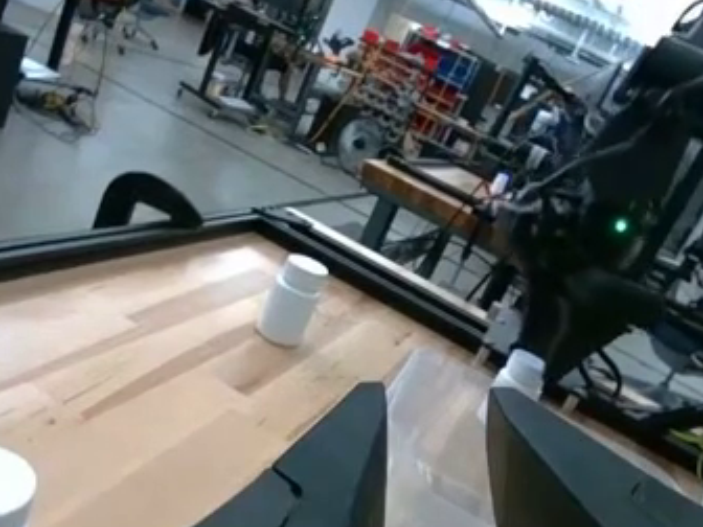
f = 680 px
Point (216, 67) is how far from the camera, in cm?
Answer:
about 491.8cm
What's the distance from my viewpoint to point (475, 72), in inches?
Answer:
about 165.1in
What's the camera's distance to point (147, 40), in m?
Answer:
about 4.958m
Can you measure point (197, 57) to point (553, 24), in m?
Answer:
about 2.462m
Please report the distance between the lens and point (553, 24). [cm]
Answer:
about 456.1cm
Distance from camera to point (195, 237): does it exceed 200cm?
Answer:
no
